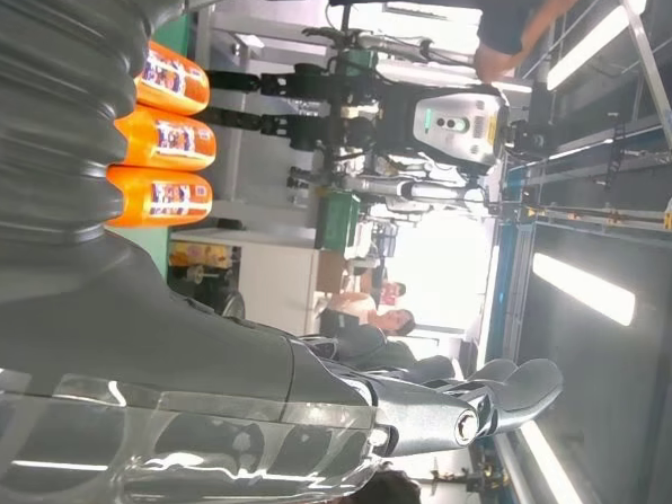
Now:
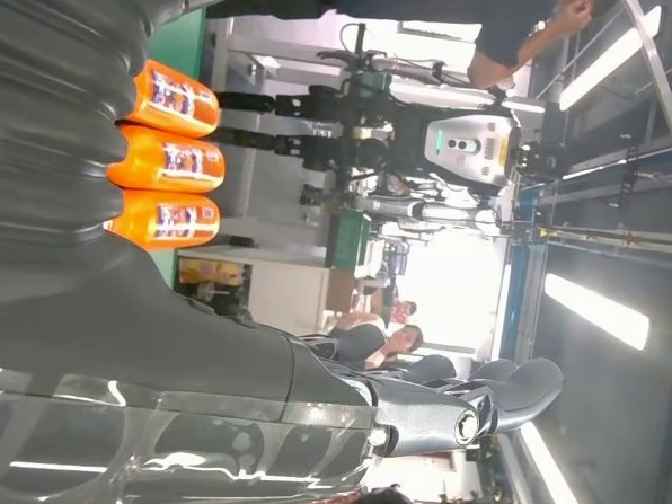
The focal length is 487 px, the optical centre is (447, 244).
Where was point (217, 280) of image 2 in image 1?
[206, 263]
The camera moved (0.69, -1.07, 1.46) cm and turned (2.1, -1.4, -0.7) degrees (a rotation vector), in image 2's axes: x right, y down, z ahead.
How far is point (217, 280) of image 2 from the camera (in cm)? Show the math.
Match in image 1: (206, 263)
Lens distortion: small
With the camera's turn undone = (206, 263) rotated by (-2.1, 1.4, 0.7) degrees = (220, 278)
Shift in x = 220 - 217 = 3 px, too small to triangulate
Depth ≈ 222.9 cm
